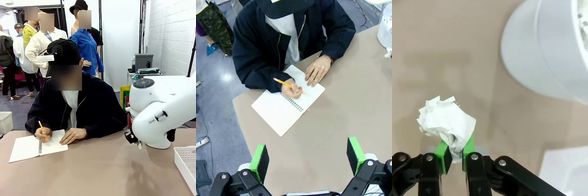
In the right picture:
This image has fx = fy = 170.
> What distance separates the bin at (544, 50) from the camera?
0.135 m
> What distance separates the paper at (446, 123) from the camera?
0.115 m
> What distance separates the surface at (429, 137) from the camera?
0.205 m
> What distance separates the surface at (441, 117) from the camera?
0.116 m
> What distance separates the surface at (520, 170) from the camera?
0.095 m
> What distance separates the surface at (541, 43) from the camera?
0.136 m
